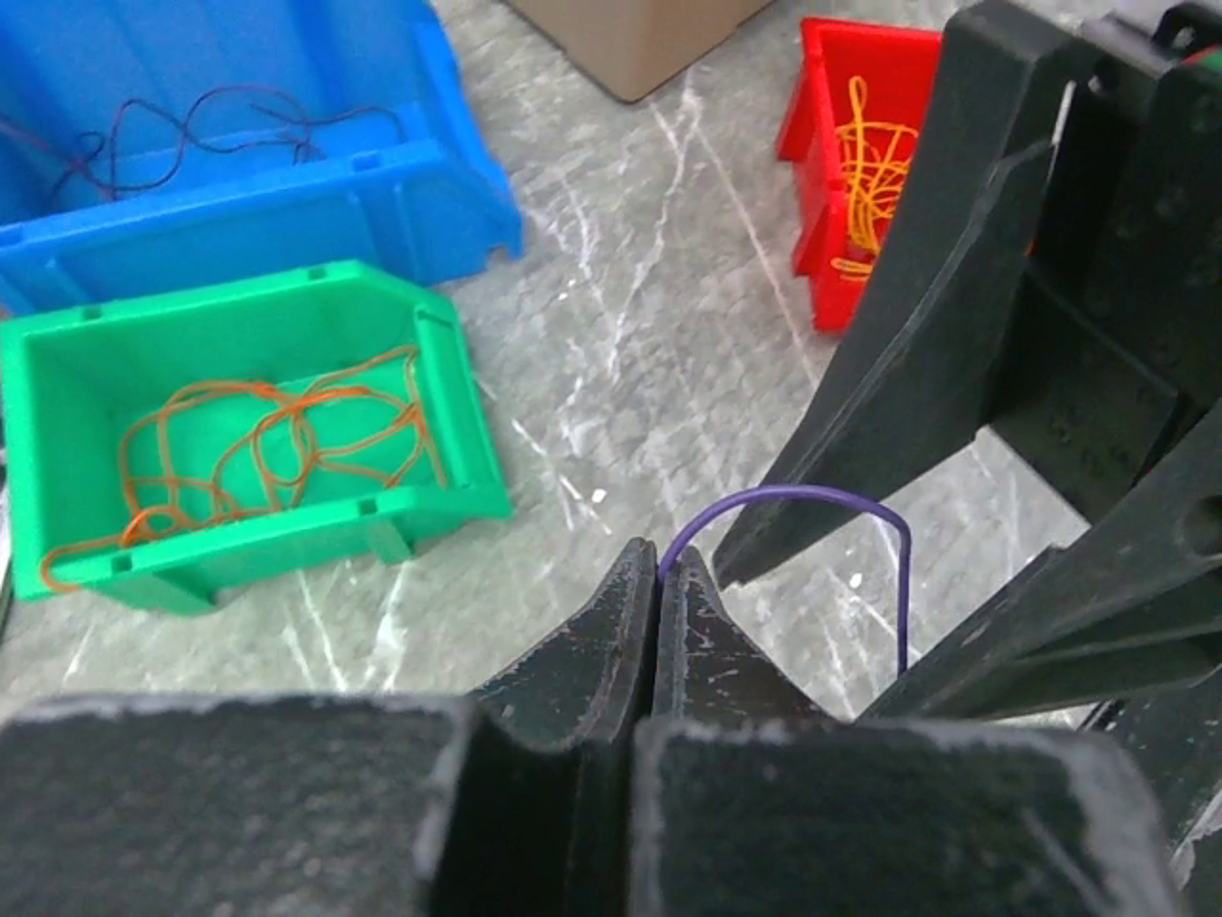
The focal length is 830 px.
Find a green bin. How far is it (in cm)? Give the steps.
Position in the image: (279, 329)
Edge pixels: (217, 285), (267, 575)
Apparent size = √((267 − 217)² + (575 − 285)²) = 294 px
Physical size ≈ 12.8 cm
Distance = focal length × physical size ÷ apparent size = 830 × 12.8 ÷ 294 = 36.1 cm
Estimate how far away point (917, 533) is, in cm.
45.4
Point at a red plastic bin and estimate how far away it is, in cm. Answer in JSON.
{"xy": [886, 56], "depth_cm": 49.7}
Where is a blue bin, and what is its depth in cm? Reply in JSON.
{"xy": [392, 199], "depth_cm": 36.7}
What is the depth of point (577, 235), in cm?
48.7
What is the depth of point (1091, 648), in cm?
14.6
